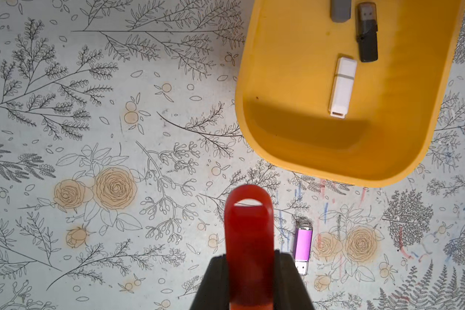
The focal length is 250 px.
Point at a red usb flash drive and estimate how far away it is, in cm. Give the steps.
Position in the image: (248, 221)
Edge pixels: (228, 263), (273, 263)
Apparent size = 273 - 228 = 45 px
Actual size ~ 1.5 cm
Distance = focal length * actual size / apparent size = 250 * 1.5 / 45 = 8.3 cm
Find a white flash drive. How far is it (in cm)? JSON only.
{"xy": [345, 74], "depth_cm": 24.5}
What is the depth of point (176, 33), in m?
0.23
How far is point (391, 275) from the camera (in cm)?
27.9
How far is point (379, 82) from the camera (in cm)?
25.9
